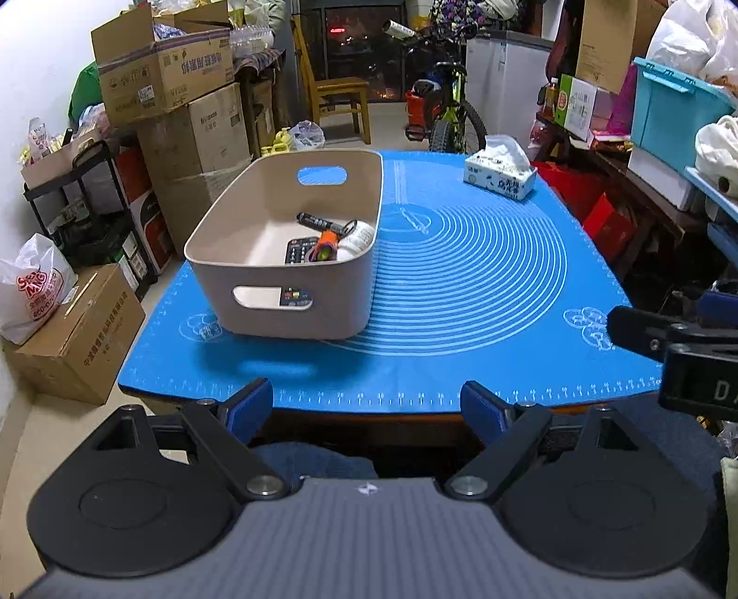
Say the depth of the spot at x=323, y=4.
Approx. 221.8 centimetres.
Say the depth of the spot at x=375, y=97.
Approx. 299.0 centimetres.
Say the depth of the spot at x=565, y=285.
Approx. 43.7 centimetres.
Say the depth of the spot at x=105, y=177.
Approx. 87.6 centimetres.
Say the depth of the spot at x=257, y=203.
Approx. 50.6 centimetres.
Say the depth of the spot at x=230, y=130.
Approx. 112.5 centimetres.
